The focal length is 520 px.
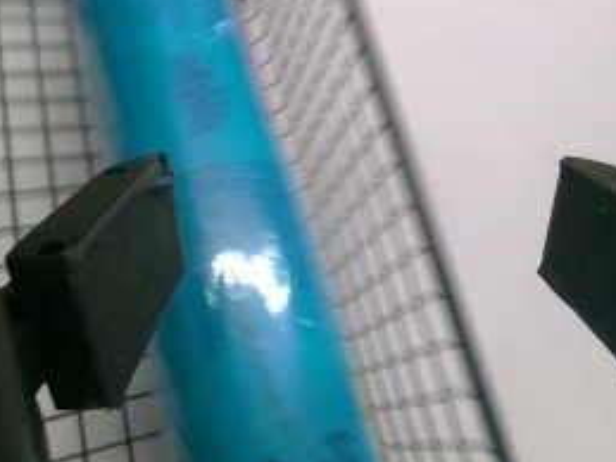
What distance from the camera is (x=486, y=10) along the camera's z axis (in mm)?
312

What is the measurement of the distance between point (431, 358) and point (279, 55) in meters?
0.15

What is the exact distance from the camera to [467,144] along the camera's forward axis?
26.3 cm

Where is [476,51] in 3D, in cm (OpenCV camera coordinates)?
(9.8, -10.4, 29.4)

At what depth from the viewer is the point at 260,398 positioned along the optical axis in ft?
0.43

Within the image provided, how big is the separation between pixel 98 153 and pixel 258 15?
10.6cm

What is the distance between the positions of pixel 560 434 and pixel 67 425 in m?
0.19

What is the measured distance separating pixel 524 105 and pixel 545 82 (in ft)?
0.10

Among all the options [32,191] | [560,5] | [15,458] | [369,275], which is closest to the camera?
[15,458]

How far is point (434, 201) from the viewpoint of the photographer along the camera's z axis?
24.2 centimetres

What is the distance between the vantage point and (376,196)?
23.2cm

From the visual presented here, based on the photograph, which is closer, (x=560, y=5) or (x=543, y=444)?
(x=543, y=444)

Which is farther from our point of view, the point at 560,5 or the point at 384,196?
the point at 560,5

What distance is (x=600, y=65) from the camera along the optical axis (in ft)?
1.07

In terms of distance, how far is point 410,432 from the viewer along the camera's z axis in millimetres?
195

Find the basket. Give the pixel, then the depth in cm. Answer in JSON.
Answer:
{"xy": [400, 296], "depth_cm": 21.6}

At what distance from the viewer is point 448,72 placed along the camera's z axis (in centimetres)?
27.9

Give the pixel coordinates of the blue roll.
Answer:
(236,282)

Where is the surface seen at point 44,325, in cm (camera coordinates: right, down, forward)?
(-3.7, 1.3, 7.4)
